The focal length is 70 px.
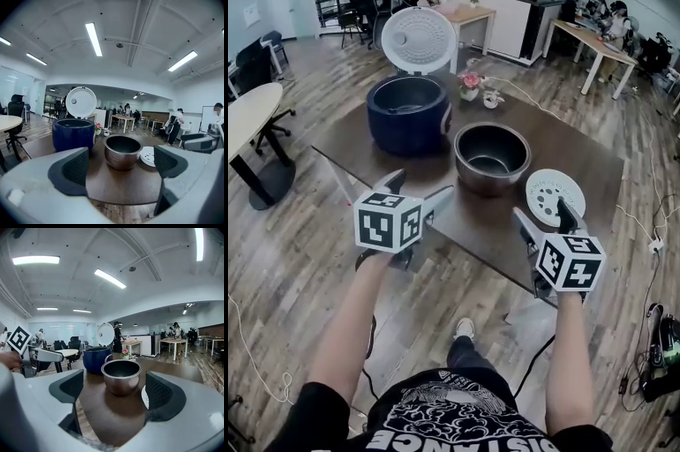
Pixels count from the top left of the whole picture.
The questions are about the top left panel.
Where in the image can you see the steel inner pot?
(122, 152)

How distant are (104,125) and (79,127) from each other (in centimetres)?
285.1

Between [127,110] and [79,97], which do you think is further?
[127,110]

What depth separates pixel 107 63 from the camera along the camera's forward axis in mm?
2993

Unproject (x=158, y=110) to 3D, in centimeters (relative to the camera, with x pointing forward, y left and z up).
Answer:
(429.8, -349.0, 17.7)

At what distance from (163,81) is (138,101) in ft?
8.133

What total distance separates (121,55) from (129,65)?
2.274 ft

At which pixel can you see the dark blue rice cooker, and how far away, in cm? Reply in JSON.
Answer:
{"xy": [73, 133], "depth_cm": 31.4}

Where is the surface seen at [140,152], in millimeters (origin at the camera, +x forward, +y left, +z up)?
(283, -141, -205)

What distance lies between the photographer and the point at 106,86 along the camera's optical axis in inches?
123.79

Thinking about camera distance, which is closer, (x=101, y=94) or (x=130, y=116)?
(x=130, y=116)

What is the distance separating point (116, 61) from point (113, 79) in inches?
39.32

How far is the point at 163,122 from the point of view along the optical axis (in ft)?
11.091

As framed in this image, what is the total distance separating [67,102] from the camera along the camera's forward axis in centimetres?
52.1

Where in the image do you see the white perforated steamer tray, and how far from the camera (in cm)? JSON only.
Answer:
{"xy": [148, 155], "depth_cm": 41.0}

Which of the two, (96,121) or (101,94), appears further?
(101,94)

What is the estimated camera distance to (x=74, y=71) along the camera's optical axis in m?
3.208

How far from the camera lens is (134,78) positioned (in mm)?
2945

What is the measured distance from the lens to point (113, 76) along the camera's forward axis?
303.9 cm

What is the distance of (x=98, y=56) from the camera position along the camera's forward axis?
279.1 cm
